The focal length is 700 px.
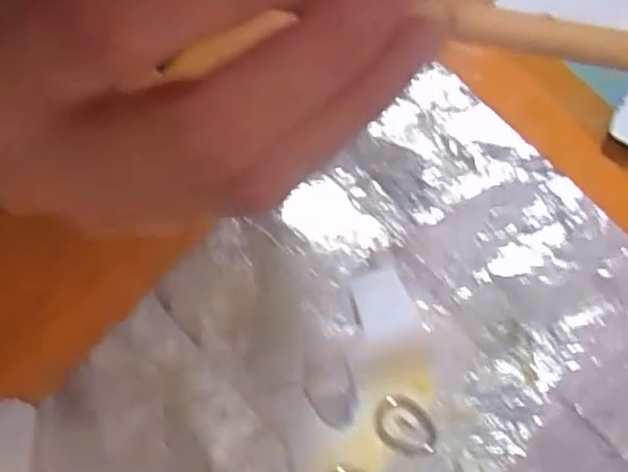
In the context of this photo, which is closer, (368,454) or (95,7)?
(95,7)

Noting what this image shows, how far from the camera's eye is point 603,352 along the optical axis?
0.305 metres

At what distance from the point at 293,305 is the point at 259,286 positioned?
0.055 ft

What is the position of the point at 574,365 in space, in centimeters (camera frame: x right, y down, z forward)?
(10.9, 5.2, 30.4)

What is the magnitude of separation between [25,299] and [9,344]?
1.9cm

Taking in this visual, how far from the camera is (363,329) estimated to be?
11.84 inches

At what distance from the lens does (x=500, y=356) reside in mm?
307

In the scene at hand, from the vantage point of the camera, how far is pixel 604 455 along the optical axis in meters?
0.303

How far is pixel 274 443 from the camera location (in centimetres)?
29.9

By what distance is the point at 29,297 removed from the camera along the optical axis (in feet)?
0.964

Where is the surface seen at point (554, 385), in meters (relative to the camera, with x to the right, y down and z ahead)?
(0.099, 0.060, 0.303)

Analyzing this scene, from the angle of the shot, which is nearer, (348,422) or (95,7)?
(95,7)

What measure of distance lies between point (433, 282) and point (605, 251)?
7.5 cm

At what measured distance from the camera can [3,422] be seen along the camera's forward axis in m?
0.291

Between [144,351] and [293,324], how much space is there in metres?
0.063

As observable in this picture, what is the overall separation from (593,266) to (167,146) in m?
0.235

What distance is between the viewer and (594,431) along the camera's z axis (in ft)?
0.991

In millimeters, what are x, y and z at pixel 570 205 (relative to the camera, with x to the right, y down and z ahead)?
(111, -14, 307)

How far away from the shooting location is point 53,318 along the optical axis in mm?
294

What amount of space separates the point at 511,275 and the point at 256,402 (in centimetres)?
12.2
